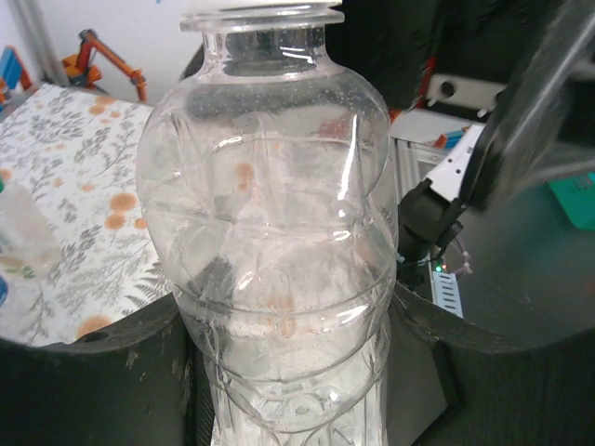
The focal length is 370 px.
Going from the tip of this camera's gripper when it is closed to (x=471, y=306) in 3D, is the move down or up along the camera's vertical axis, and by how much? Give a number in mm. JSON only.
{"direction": "down", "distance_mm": 111}

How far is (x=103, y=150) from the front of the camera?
65.0 cm

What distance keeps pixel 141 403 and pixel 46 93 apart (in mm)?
860

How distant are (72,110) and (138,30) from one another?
202mm

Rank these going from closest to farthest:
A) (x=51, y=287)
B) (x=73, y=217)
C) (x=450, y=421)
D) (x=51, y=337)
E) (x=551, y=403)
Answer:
(x=551, y=403) → (x=450, y=421) → (x=51, y=337) → (x=51, y=287) → (x=73, y=217)

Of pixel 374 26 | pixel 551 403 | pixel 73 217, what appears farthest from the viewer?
pixel 73 217

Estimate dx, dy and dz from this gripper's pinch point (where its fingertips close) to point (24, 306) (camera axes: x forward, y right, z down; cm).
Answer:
(31.0, -34.5, 8.6)

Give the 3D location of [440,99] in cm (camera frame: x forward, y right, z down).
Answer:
(14.7, 5.9, -5.0)

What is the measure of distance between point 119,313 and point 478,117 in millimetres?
475

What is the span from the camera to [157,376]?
2.95 inches

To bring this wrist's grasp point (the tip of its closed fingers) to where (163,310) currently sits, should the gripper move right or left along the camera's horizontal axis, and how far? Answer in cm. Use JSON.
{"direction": "left", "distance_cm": 3.5}

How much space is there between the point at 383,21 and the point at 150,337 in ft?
0.437

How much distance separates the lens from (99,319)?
46.5 cm

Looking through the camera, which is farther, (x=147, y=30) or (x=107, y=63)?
(x=107, y=63)

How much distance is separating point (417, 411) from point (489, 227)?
0.695m

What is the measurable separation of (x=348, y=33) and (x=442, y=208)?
1.277ft

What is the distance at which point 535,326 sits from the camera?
1.838 feet

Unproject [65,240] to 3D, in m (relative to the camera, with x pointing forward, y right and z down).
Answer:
(0.527, -0.333, 0.024)

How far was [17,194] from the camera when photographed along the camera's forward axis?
40.8 cm

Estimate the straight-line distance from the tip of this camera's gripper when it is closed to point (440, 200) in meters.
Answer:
0.394

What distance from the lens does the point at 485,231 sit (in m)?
0.673

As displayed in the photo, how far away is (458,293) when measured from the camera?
1.902ft

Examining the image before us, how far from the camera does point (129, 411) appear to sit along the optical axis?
65mm

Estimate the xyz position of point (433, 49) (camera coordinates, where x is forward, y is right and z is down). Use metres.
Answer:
(0.137, 0.053, -0.066)

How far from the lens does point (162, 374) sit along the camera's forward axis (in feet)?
0.253

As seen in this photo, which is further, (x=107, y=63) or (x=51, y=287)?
(x=107, y=63)

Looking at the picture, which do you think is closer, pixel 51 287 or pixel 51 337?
pixel 51 337
